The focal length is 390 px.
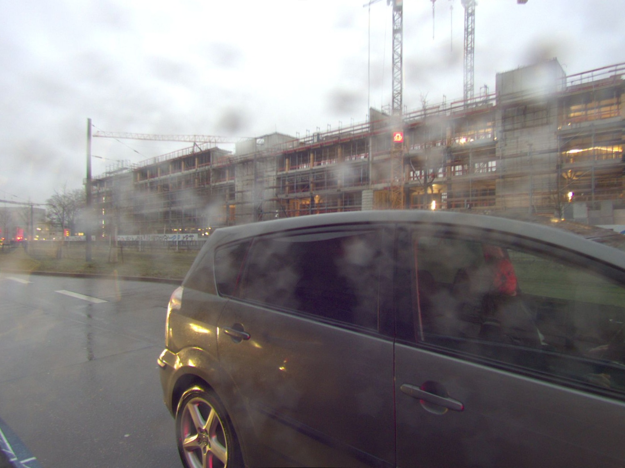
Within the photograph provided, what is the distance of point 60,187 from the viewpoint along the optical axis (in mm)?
29929

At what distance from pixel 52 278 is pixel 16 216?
28146 millimetres

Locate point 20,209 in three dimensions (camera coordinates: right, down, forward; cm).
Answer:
(-2760, -226, 3624)

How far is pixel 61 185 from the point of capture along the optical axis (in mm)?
29917

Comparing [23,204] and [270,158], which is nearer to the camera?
[23,204]

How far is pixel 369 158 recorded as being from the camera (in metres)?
53.4

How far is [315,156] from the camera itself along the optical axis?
60467 millimetres

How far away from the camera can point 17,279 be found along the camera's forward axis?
1388cm

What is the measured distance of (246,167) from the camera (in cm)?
7087

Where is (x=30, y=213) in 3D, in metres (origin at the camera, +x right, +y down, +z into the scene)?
(-26.97, -1.91, 36.81)

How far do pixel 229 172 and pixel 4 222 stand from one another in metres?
38.3

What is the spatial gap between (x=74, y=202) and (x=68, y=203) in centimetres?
41

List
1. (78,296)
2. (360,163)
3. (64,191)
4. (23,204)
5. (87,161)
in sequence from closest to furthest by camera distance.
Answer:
(78,296) < (87,161) < (64,191) < (23,204) < (360,163)

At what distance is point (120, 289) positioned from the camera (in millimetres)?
10949

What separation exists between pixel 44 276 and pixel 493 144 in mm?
42782

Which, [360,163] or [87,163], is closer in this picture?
[87,163]

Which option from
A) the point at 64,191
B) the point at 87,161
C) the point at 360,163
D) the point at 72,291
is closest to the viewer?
the point at 72,291

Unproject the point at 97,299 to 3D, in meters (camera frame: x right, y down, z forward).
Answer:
(-5.10, 1.52, 9.16)

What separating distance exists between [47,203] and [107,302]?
84.7 ft

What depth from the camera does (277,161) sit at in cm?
6606

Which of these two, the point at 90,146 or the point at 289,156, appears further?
the point at 289,156

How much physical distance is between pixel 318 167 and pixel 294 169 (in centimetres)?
446

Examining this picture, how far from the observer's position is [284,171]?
212 ft
